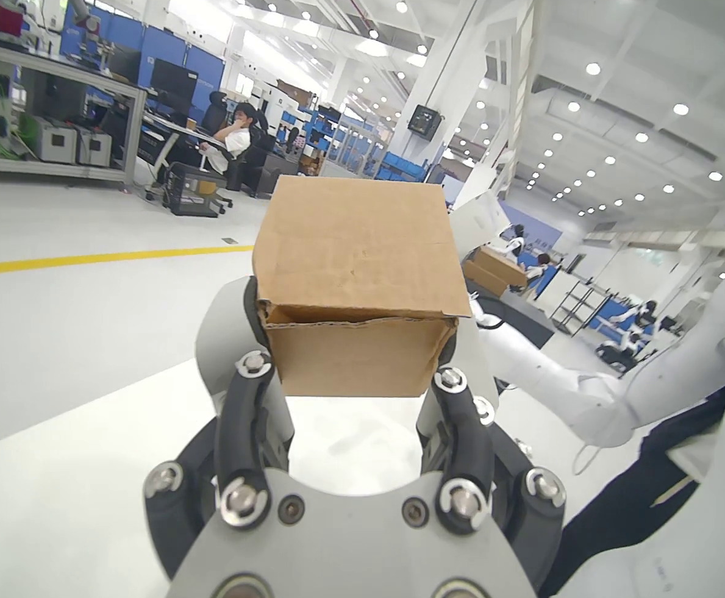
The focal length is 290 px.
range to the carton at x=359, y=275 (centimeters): 10.5
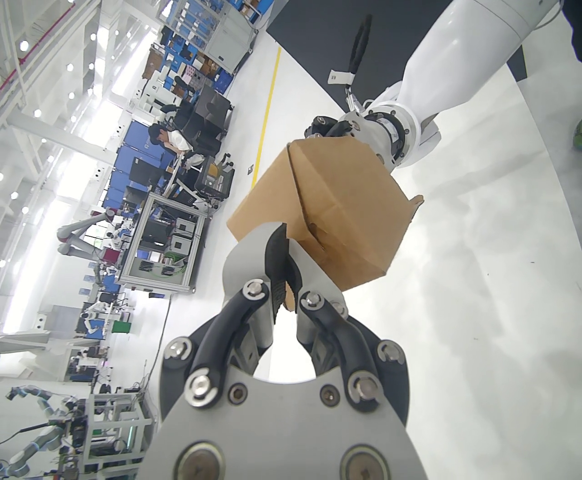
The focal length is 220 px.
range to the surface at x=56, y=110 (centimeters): 571.9
